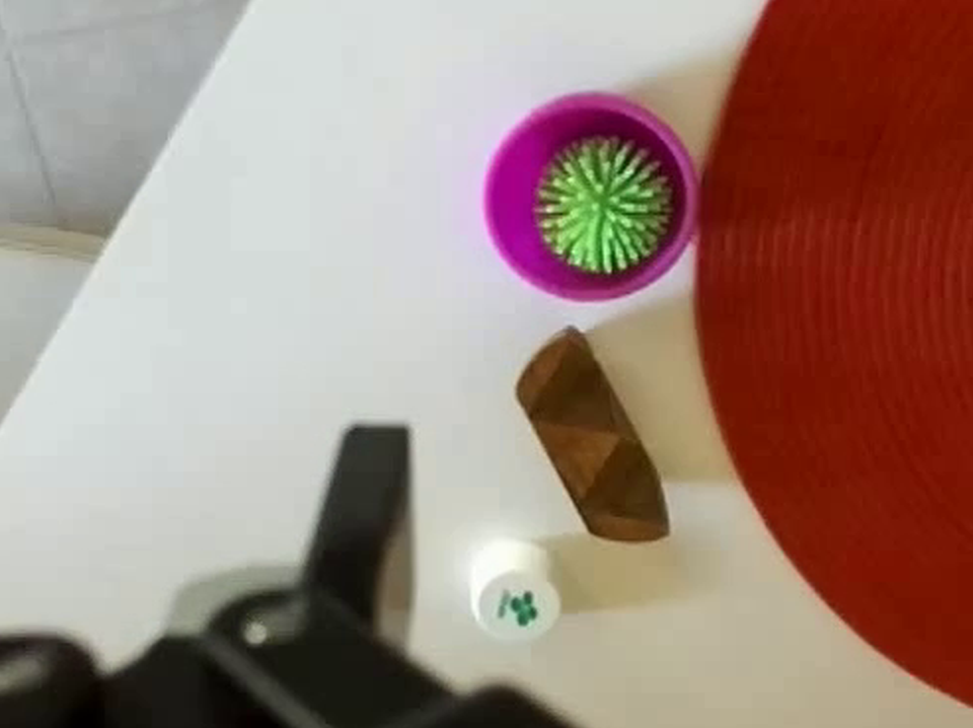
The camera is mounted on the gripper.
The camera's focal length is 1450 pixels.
Vertical direction of the magenta cup at [514, 198] from the faceted wooden block at [597, 442] in the frame: up
Considering only the image's vertical axis, the way the faceted wooden block at [597, 442] lies from the green spiky ball at [608, 206] is down.
